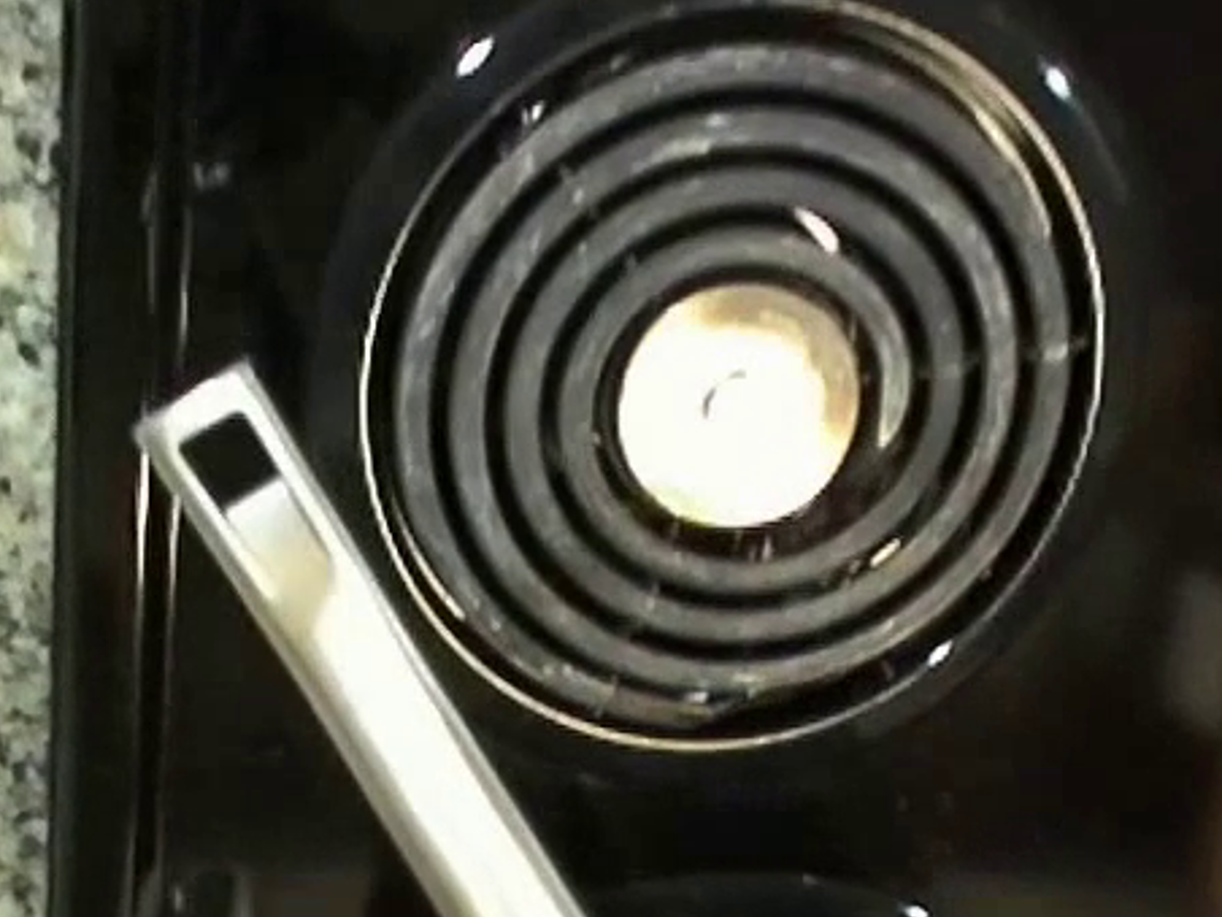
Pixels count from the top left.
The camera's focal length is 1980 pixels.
1. Give me the width of the bare coil burner @ (739, 398), please. Tell me briefly.
The width of the bare coil burner @ (739, 398) is 6.3 inches.
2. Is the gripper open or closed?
No gripper fingers or jaws can be clearly seen in this photo, so it isn't possible to tell.
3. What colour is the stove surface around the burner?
Glossy black
4. Say the depth of the bare coil burner @ (739, 398). Use a full sentence.
The camera sees the bare coil burner @ (739, 398) at a depth of 17.0 inches.
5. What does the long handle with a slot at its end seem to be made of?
It seems to be made of shiny metal.
